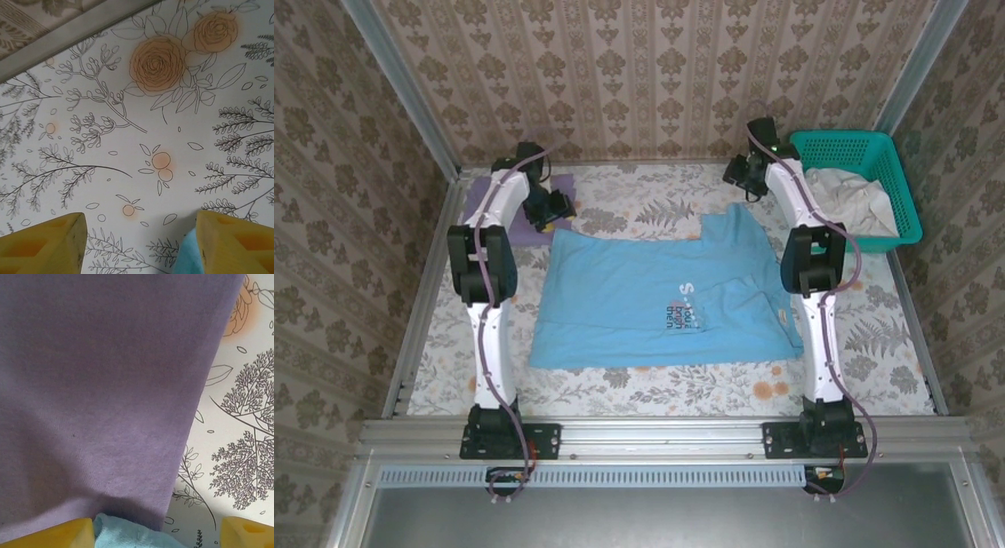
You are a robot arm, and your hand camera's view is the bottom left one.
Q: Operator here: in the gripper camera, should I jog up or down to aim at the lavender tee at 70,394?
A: Should be up.
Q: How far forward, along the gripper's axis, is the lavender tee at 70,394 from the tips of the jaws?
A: That'd be 1.4 cm.
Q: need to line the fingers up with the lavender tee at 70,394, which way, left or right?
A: Left, as far as I can tell.
